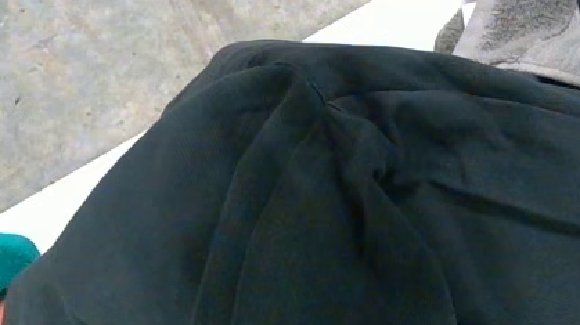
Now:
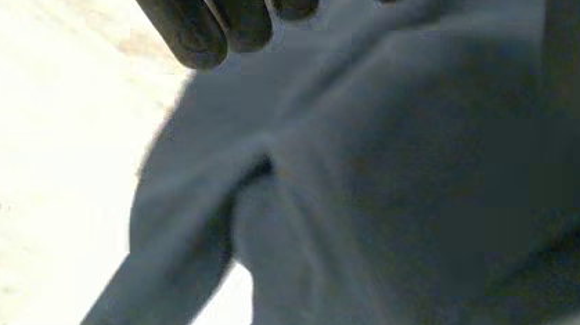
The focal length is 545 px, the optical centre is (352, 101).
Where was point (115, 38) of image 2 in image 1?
out of view
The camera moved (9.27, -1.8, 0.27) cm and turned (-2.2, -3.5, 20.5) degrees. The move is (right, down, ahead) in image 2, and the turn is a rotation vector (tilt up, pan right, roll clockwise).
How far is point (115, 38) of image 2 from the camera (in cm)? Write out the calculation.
Match in image 1: out of view, so can't triangulate
Depth by eye ~ 66.7 cm
